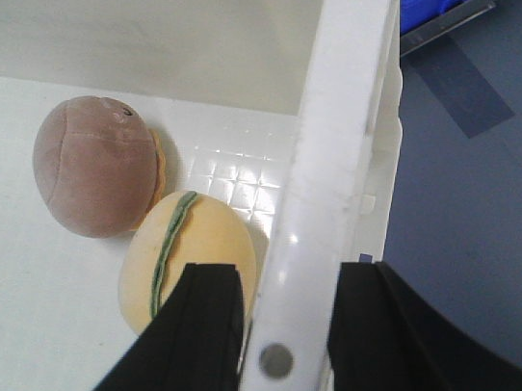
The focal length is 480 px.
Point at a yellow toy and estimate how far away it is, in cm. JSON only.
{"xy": [184, 247], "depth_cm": 26.8}
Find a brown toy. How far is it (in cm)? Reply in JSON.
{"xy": [93, 167], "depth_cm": 29.1}
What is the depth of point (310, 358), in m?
0.086
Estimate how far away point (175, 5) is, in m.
0.245
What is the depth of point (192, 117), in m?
0.356
